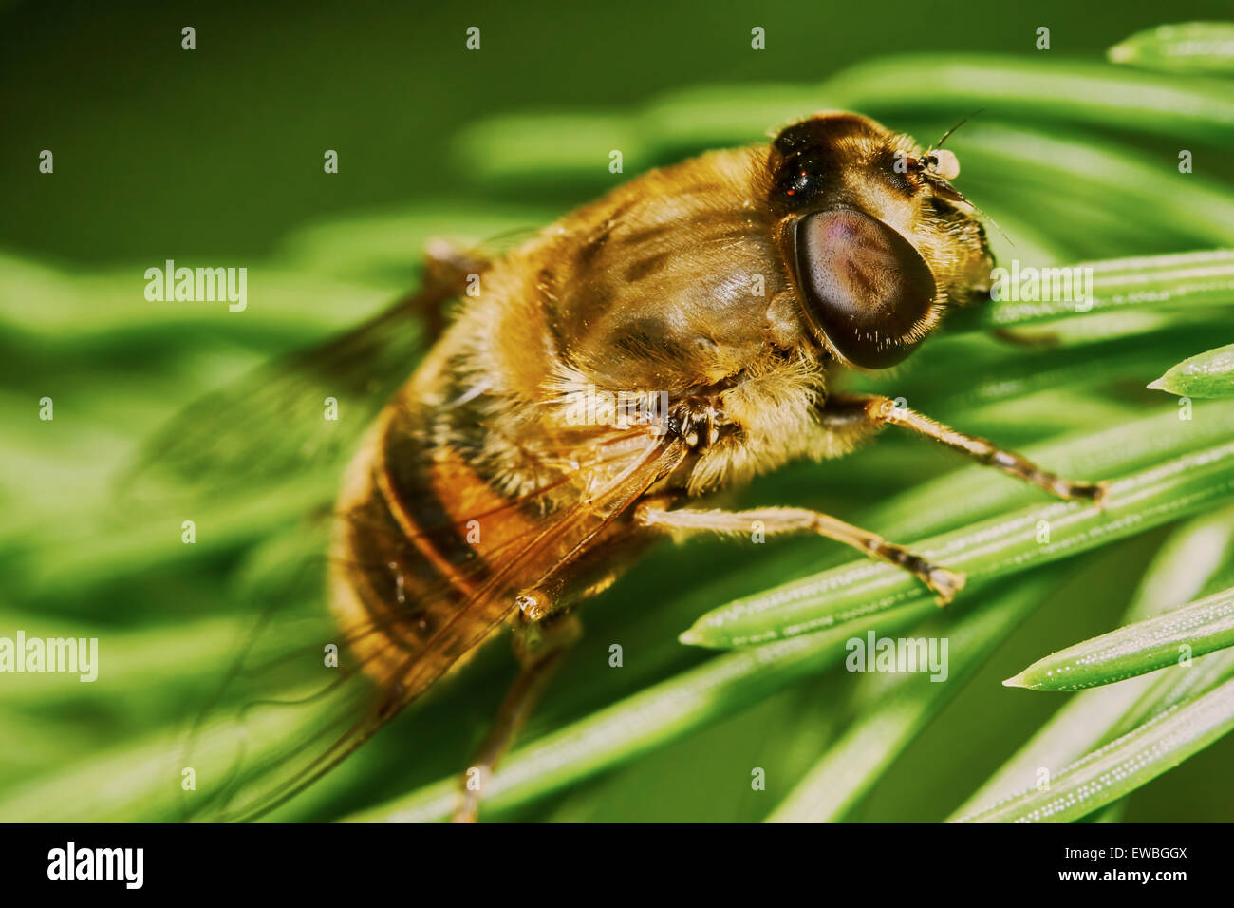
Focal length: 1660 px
As far as I can tell, the point at (611, 578) is 2.5 centimetres from the camera.
The distance between the lens and the hoverfly is 2.5 centimetres.
The depth of the point at (215, 705) is 2.4 centimetres.
From the lens, the point at (1065, 79) is about 2.4 centimetres away.
The depth of the point at (141, 668) is 2.5 centimetres.
distance from the point at (611, 578) to the point at (1065, 79) is roughly 1.0 centimetres
The real-world distance between the hoverfly at pixel (621, 476) and the point at (141, 668) is approximately 0.8 centimetres.
